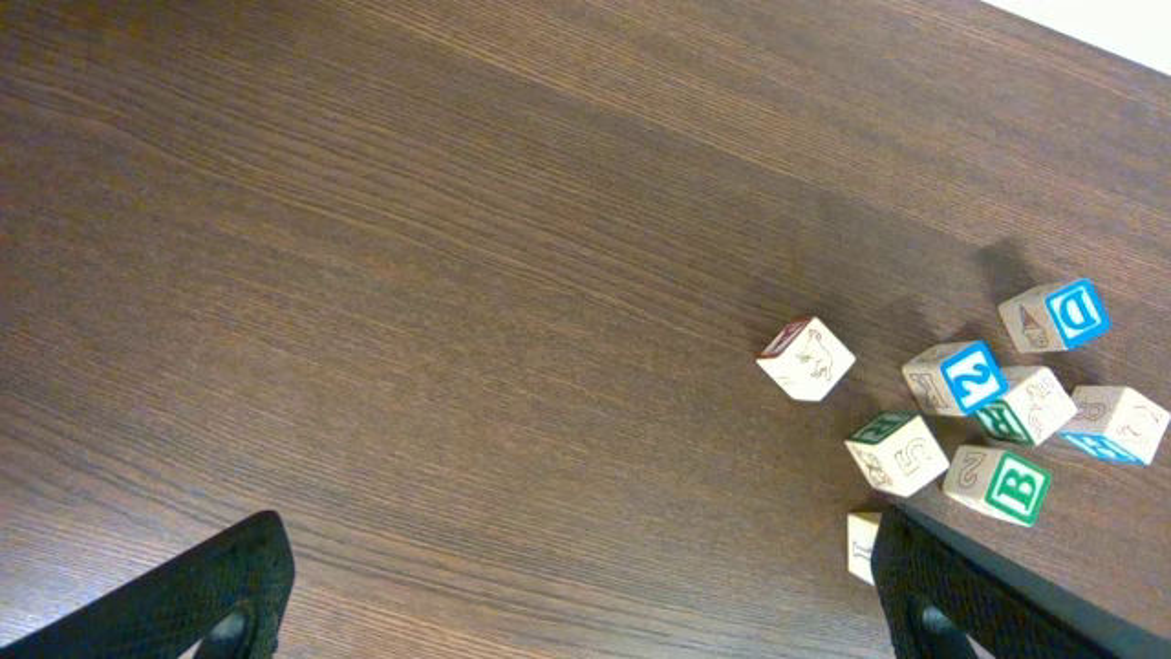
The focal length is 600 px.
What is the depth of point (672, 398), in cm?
31.5
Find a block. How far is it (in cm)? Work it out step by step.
Position in the image: (807, 359)
Opposite edges: (780, 385), (831, 335)
Apparent size = √((831 − 780)² + (385 − 335)²) = 71 px
True size ≈ 3.6 cm
Depth = focal length × true size ÷ apparent size = 600 × 3.6 ÷ 71 = 30.4 cm
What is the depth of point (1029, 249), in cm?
34.8
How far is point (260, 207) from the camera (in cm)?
29.9
